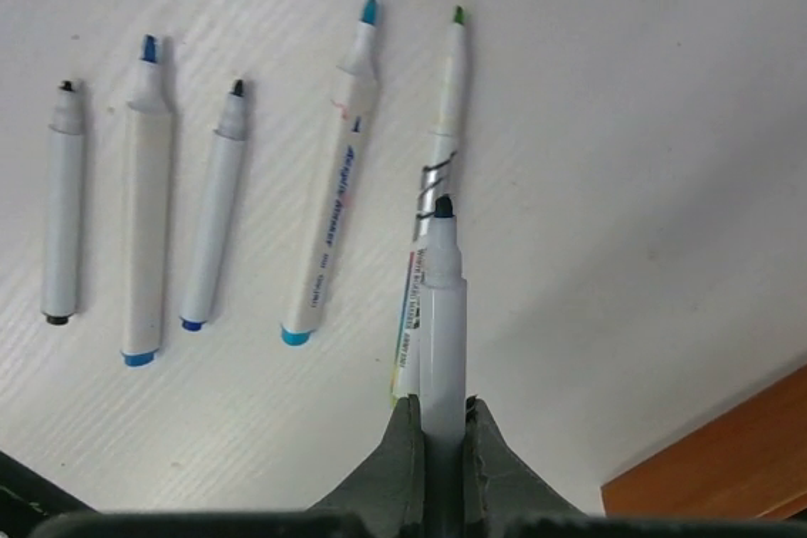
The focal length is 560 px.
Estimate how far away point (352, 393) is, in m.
0.215
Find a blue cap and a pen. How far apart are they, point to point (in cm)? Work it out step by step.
Blue cap: pixel (292, 338), depth ≈ 19.3 cm
Pen: pixel (229, 143), depth ≈ 16.9 cm
Offset in the image plane ≈ 6.1 cm
Depth offset = 19.3 - 16.9 = 2.4 cm
Total distance = √(offset in the image plane² + depth offset²) = √(6.1² + 2.4²) = 6.6 cm
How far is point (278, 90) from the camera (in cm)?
16.6
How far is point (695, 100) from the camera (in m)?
0.162
